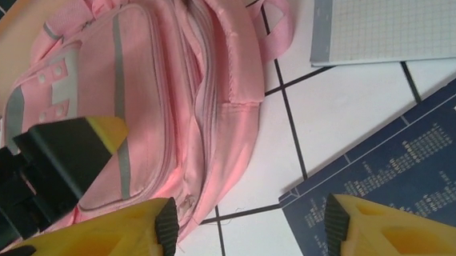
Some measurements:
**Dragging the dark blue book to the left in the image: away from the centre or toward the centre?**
toward the centre

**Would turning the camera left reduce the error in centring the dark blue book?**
no

